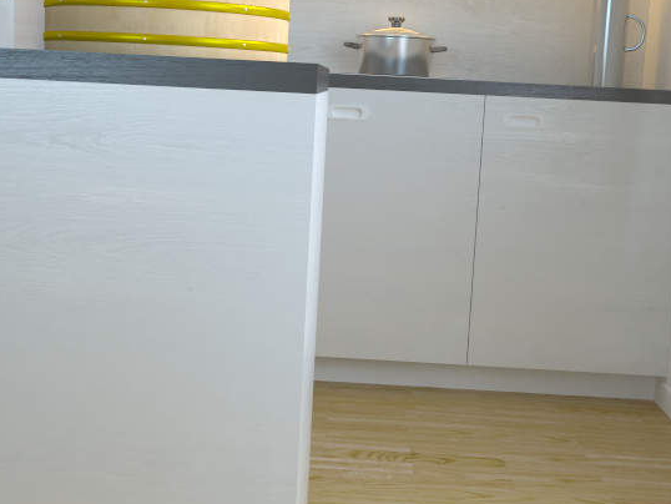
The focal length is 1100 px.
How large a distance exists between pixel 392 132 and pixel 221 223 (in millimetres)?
1823

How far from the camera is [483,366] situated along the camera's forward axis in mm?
3438

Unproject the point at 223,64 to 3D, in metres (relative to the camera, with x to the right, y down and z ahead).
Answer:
(-0.15, -0.25, 1.45)

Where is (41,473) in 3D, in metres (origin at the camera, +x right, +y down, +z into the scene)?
(-0.41, 0.31, 1.54)

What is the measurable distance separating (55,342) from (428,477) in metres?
1.37

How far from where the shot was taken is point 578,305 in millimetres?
3313

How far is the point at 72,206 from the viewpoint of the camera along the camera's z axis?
4.85 ft

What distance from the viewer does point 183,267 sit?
1.49m

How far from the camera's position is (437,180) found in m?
3.26

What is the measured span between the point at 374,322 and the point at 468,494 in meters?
0.86

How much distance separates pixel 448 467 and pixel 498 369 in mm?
754

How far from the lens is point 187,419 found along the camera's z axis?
1.52 metres

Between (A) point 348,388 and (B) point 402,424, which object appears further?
(A) point 348,388

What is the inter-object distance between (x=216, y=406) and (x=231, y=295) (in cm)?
16

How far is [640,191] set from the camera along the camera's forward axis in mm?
3257

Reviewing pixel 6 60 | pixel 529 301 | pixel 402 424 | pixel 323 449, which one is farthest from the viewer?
pixel 529 301

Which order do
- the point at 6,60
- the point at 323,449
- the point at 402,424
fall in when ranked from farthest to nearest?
1. the point at 402,424
2. the point at 323,449
3. the point at 6,60

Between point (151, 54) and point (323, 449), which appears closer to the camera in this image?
point (151, 54)

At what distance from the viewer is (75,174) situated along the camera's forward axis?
147cm

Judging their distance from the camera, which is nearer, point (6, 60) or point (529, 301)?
point (6, 60)

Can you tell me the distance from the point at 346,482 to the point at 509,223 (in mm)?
1044

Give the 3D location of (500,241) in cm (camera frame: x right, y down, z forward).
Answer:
(49, -3, 329)

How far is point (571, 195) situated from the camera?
10.7 ft
